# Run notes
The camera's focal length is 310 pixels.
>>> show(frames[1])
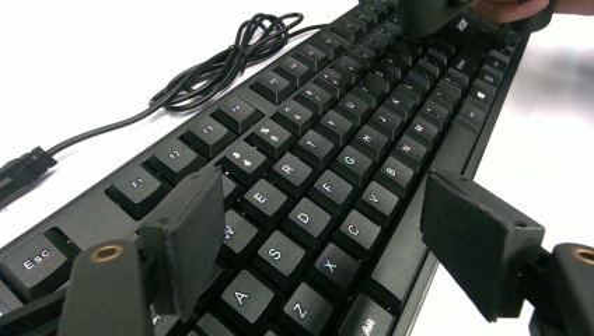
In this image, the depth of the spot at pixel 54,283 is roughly 10cm.
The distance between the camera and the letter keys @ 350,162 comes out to 14cm.
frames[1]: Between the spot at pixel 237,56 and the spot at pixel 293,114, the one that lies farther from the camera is the spot at pixel 237,56.
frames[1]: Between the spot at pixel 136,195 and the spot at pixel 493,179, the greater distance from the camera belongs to the spot at pixel 493,179.
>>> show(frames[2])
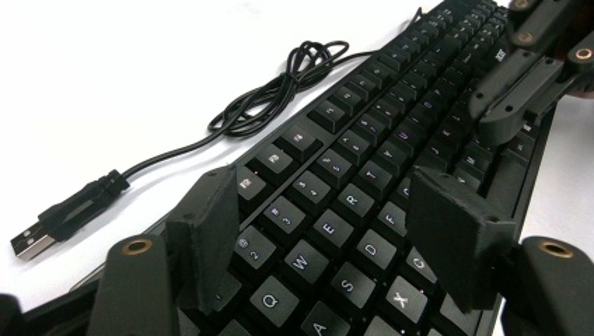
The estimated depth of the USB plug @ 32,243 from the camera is 12cm.
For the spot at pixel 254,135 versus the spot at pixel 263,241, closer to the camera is the spot at pixel 263,241.
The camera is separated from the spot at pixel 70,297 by 6cm.
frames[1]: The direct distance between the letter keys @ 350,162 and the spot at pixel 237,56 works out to 10cm.
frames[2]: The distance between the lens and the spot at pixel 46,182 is 14cm.
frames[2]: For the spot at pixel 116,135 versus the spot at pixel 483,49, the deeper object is the spot at pixel 483,49.
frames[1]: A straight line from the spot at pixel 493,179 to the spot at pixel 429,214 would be 11cm long.
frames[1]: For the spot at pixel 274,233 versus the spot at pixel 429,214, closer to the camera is the spot at pixel 429,214.
